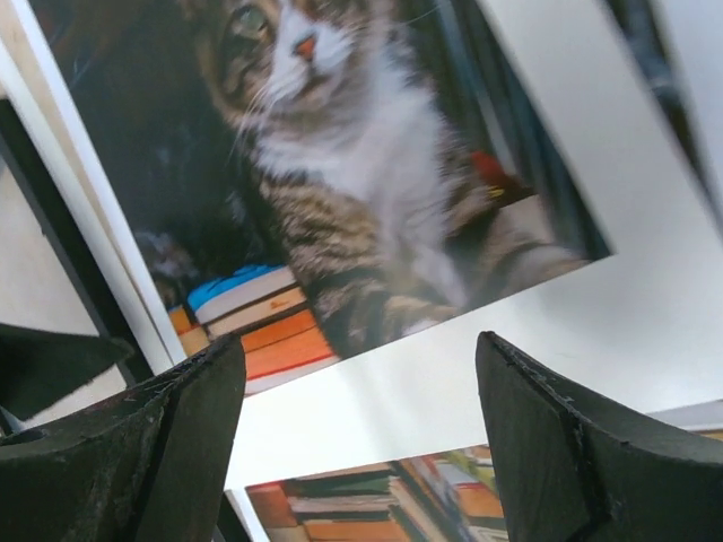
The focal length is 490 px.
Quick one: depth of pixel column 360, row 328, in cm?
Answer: Approximately 20.4 cm
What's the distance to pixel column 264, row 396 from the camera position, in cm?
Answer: Approximately 25.6 cm
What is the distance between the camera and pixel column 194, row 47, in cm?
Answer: Approximately 20.9 cm
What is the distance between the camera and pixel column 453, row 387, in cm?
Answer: Approximately 18.6 cm
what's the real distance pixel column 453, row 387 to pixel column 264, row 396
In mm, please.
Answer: Approximately 113 mm
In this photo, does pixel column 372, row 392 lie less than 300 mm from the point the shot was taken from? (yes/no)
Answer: Yes
